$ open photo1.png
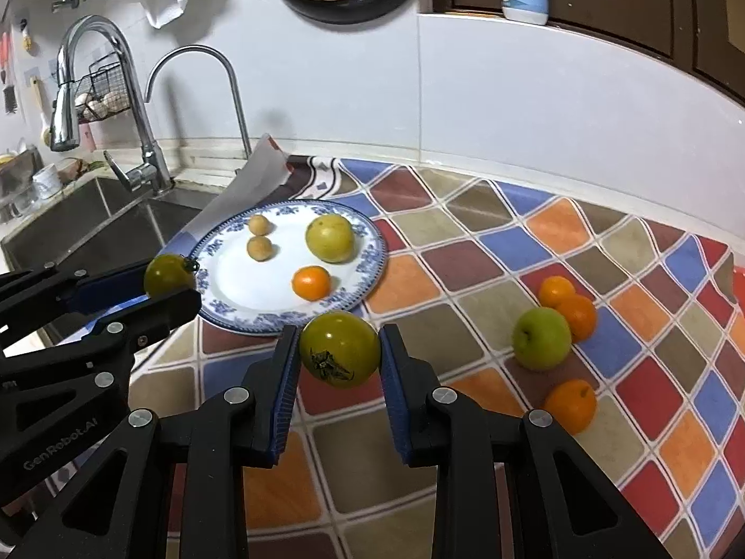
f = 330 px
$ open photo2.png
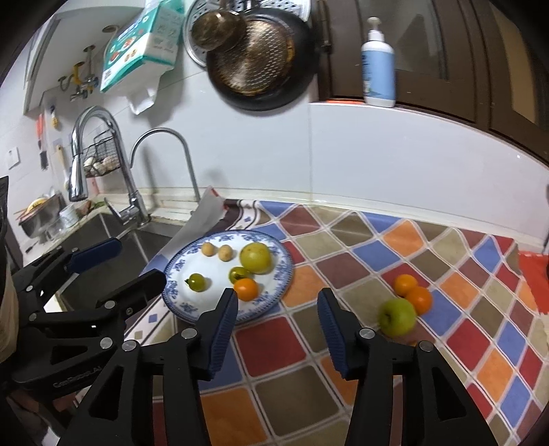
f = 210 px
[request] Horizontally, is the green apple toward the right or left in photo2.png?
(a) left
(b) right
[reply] (b) right
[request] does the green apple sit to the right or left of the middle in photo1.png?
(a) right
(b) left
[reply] (a) right
